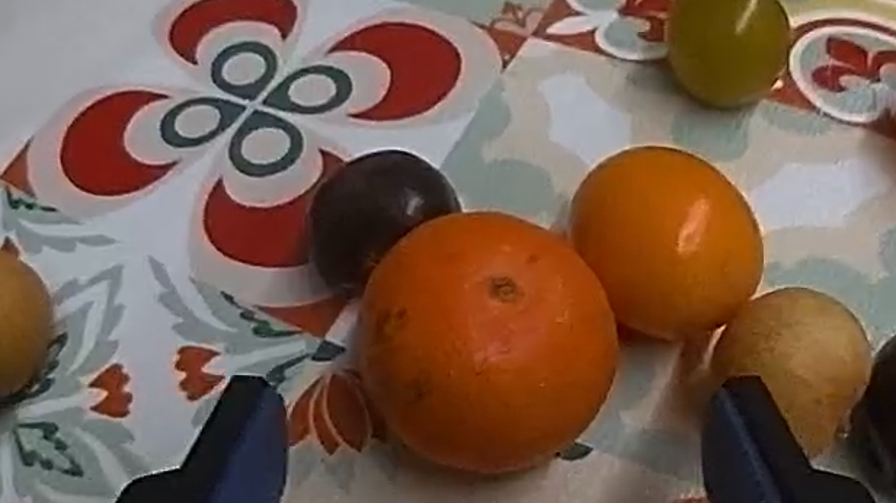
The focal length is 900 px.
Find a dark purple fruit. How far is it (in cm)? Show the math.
Location: (384, 212)
Edge pixels: (310, 263), (427, 163)
Size in pixels = sqrt((427 - 310)^2 + (263 - 163)^2) = 154 px
True size ≈ 2.8 cm
Distance = focal length * true size / size in pixels = 900 * 2.8 / 154 = 16.4 cm
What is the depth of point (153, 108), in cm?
20.8
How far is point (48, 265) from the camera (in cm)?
17.6
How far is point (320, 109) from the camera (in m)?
0.20
